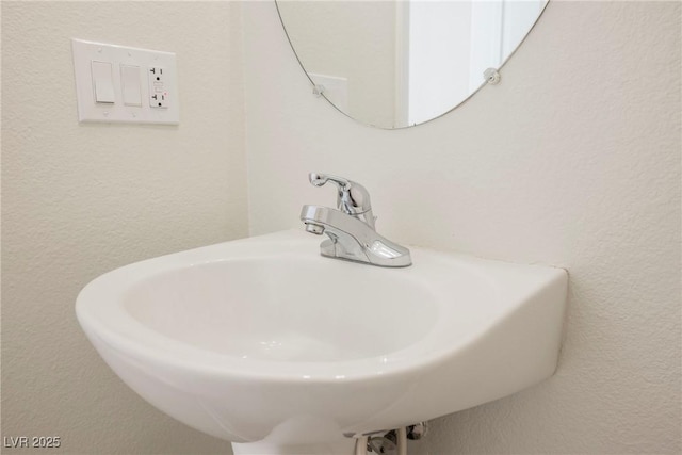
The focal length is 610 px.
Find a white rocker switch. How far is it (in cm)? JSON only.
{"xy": [102, 83], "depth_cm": 88.6}
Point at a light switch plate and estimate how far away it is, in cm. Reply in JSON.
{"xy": [118, 84], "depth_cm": 90.4}
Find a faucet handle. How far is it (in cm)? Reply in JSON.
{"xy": [347, 196], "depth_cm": 77.9}
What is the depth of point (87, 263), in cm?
91.6
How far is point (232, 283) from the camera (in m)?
0.844
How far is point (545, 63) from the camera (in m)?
0.698
